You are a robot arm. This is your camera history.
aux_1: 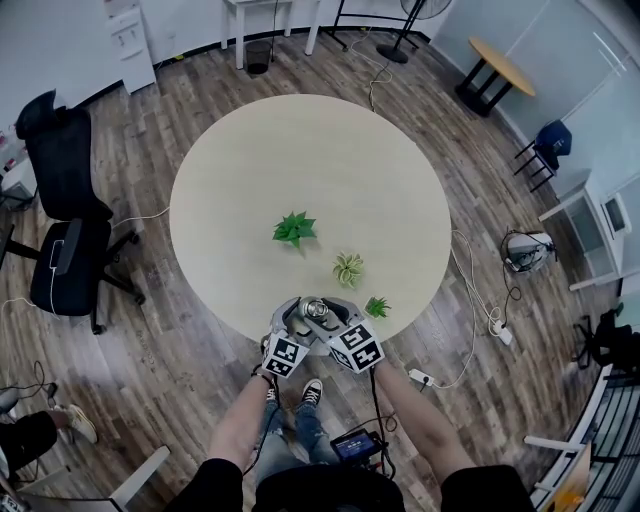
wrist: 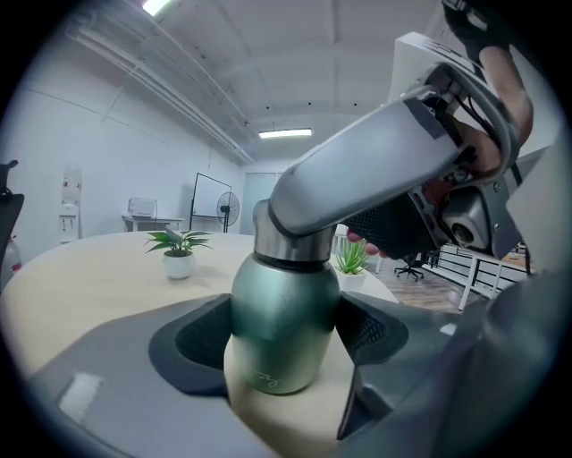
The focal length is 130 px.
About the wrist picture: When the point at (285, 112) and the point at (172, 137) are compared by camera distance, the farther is the point at (285, 112).
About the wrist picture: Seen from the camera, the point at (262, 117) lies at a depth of two hundred eighty-two centimetres.
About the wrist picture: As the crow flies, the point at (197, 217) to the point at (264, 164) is two hundred fifty-four centimetres.
